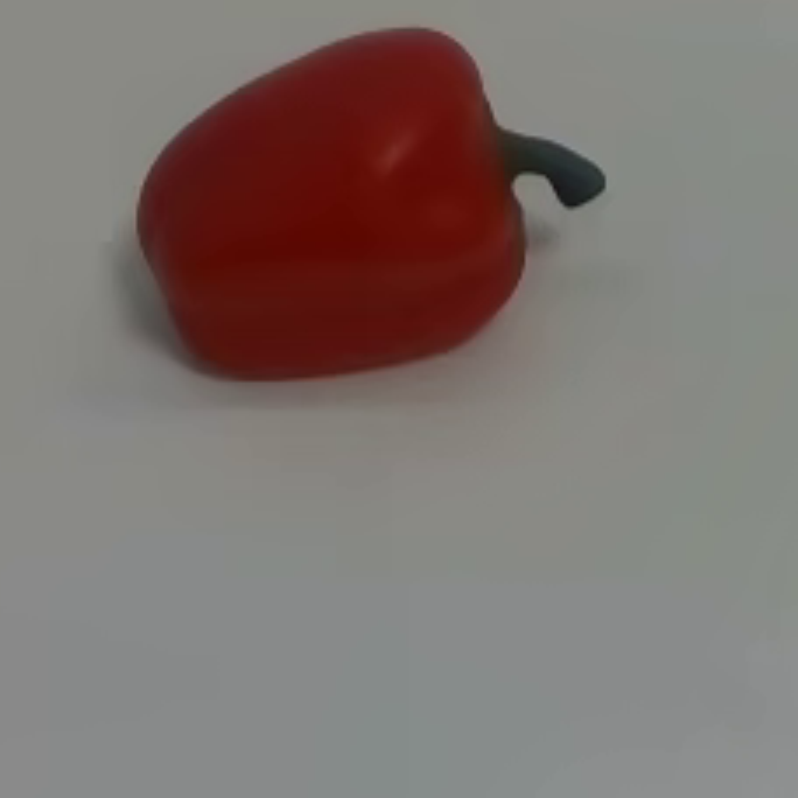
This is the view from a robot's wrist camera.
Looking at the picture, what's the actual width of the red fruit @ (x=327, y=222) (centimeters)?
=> Probably around 9.1 centimeters.
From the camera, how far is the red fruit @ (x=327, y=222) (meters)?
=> 0.459 meters.
